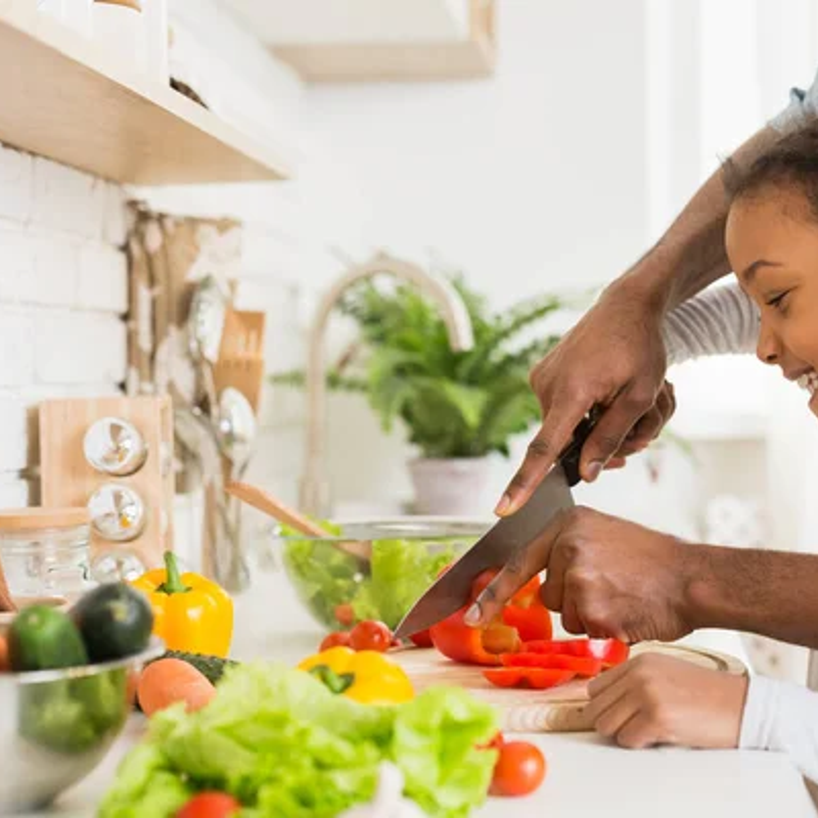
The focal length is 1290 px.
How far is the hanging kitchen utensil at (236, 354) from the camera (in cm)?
190.1
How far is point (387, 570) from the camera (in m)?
1.531
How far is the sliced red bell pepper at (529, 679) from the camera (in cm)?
125.2
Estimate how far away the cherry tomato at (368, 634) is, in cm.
135.0
